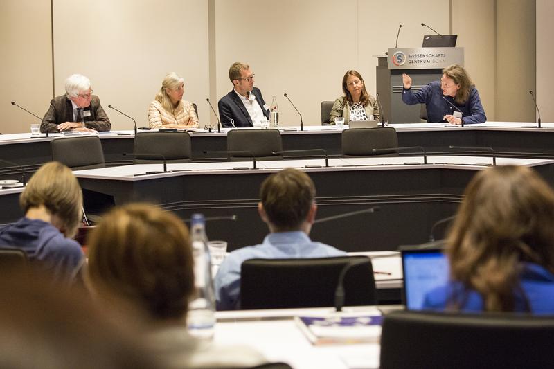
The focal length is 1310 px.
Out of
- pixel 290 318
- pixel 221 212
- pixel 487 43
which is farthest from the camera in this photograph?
pixel 487 43

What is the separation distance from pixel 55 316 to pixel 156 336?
0.44 ft

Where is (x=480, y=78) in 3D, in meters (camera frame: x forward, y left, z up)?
(20.03, -3.10, 1.62)

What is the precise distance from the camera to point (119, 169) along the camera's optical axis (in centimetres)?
951

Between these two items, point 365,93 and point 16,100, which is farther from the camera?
point 16,100

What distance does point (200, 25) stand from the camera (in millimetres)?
18040

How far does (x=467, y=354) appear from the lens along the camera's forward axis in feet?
7.21

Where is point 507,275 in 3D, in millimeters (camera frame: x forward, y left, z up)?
(2470, -435, -172)

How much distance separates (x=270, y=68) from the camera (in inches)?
731

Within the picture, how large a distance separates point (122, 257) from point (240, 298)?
2.31 meters

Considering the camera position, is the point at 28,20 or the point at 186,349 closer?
the point at 186,349

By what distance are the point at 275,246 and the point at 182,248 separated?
2.69 m

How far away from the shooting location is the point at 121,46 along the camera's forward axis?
1743cm

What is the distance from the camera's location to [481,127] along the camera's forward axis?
41.1ft

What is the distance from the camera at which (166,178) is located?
8.99 meters

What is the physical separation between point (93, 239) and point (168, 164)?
848 centimetres

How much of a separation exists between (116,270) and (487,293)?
97cm

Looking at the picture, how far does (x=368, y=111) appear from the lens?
13589 mm

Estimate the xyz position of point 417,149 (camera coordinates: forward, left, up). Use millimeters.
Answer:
(12476, -1334, 329)

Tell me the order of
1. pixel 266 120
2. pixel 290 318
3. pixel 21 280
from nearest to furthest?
pixel 21 280
pixel 290 318
pixel 266 120

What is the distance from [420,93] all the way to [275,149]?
3.36 metres

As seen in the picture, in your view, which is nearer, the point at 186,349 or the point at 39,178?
the point at 186,349

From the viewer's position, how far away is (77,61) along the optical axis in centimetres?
1710
